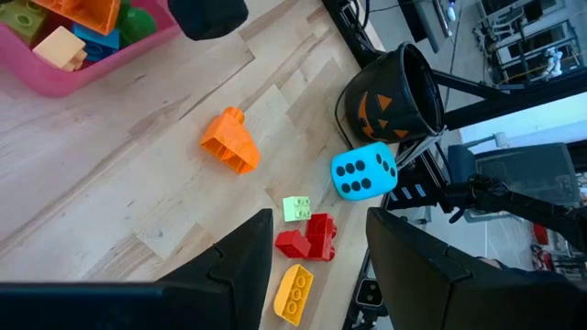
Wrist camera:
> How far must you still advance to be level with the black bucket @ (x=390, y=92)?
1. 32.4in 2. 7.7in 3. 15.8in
3
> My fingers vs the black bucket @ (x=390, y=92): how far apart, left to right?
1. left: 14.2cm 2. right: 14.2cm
2
